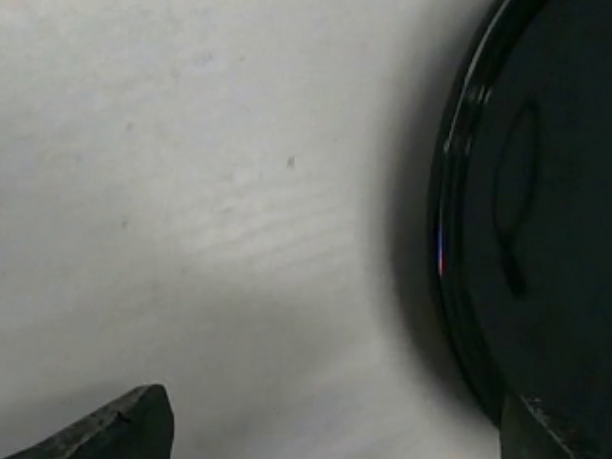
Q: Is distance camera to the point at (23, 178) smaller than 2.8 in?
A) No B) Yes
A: A
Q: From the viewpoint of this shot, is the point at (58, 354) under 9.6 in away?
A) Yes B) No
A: A
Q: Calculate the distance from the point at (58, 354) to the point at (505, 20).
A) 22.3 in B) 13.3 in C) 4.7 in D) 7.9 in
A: C
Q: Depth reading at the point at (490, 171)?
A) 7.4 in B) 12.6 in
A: A
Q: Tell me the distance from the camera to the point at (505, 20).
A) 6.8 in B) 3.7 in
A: A
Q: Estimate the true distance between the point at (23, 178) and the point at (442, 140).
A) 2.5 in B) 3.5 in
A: B
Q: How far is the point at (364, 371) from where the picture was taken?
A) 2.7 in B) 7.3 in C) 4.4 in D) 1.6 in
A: B
